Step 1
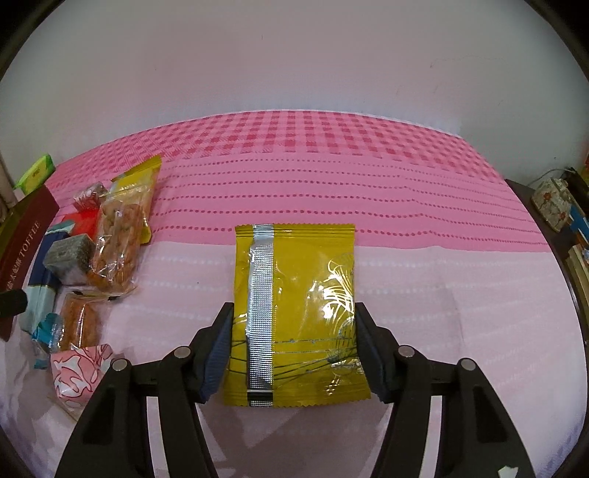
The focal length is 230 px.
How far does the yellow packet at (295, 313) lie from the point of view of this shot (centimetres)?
Approx. 10.3 cm

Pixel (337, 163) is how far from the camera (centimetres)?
Approx. 22.0 cm

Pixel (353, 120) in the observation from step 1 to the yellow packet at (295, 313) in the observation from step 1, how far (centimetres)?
Approx. 32.8 cm

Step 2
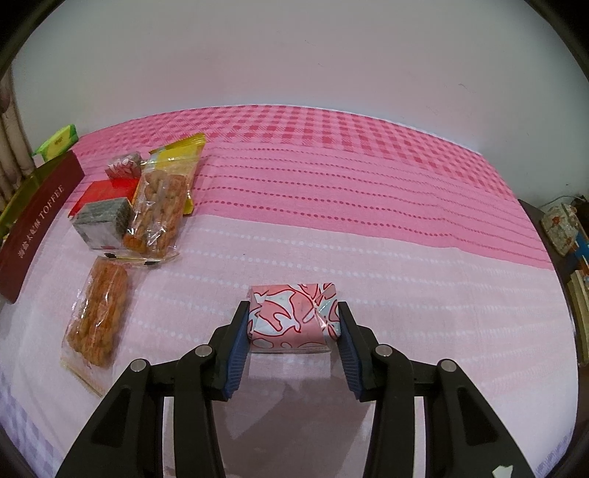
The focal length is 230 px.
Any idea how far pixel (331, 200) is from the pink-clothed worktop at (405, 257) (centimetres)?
Approx. 7.7 cm

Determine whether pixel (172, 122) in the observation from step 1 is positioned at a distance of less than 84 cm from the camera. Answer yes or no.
Yes

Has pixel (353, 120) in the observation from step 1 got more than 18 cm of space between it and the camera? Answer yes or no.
Yes

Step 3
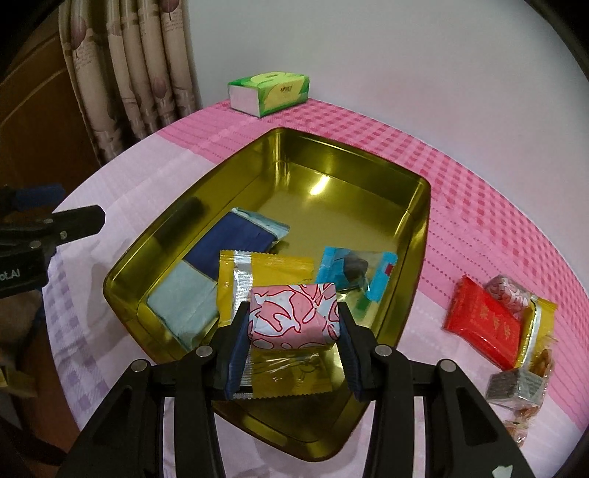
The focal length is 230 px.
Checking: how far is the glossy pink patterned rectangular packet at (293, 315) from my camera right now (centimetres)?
Approx. 10.2 cm

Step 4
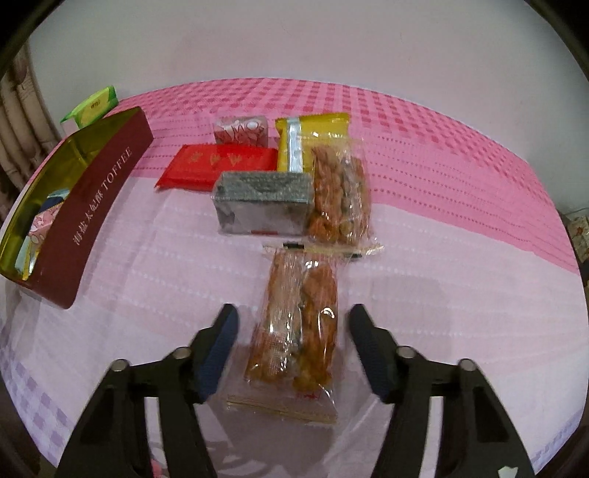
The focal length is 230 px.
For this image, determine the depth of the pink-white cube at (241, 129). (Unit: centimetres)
Approx. 17.4 cm

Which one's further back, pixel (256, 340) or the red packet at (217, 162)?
The red packet at (217, 162)

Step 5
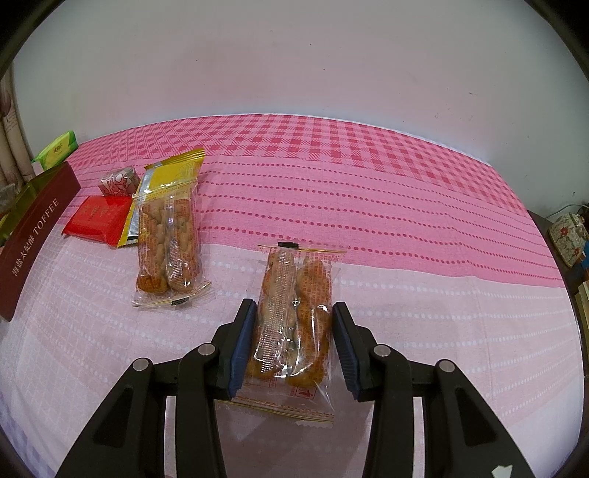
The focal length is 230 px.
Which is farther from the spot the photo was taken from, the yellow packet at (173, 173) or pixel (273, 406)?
The yellow packet at (173, 173)

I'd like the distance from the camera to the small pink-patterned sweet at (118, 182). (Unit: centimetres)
Approx. 16.9 cm

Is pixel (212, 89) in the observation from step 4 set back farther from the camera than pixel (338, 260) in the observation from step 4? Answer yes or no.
Yes

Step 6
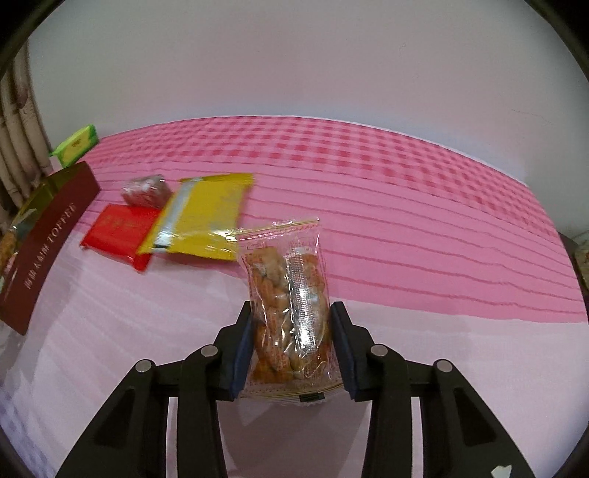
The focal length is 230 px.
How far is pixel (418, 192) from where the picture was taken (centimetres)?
Approx. 20.0 cm

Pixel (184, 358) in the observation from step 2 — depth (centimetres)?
Approx. 6.9 cm

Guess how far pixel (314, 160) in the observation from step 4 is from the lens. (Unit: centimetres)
Approx. 15.3 cm

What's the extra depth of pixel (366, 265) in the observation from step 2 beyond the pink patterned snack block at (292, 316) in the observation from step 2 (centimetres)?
Approx. 4.8 cm

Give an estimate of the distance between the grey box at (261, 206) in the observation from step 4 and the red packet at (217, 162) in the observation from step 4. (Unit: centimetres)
Approx. 8.0 cm

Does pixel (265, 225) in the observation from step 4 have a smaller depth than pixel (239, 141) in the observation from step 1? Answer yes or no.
Yes

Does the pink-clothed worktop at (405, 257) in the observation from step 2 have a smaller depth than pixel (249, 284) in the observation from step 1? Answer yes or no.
No

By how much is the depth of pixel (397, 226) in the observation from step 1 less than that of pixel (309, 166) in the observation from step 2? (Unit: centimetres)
5.3 cm

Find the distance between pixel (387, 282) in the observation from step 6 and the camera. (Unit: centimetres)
Approx. 13.9 cm

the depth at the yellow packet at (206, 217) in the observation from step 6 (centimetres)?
Approx. 15.0 cm

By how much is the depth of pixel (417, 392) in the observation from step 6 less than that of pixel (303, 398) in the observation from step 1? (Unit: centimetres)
2.9 cm

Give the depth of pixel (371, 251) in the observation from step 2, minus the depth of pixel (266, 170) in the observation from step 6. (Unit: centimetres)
-6.0 cm

